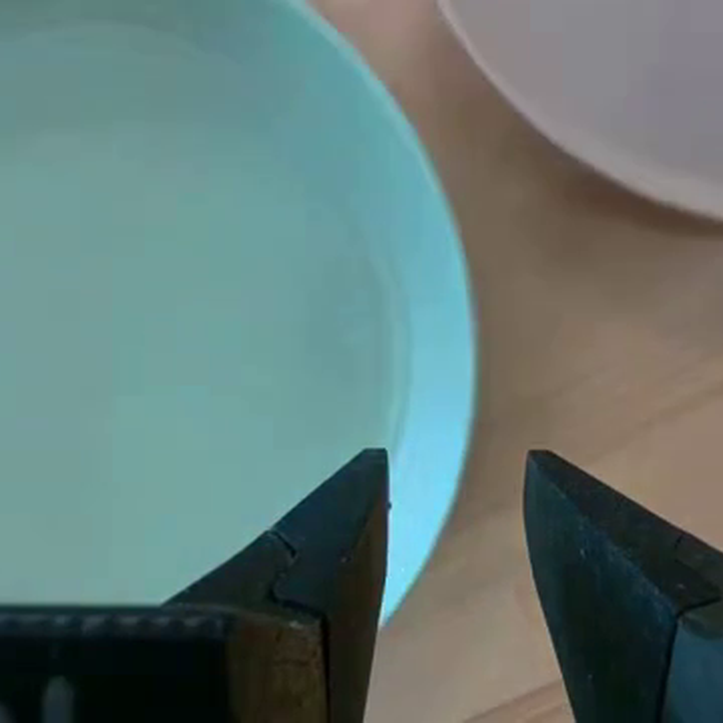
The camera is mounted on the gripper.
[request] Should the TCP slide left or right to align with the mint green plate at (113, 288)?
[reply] left
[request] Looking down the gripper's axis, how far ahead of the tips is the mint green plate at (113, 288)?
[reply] 3.1in
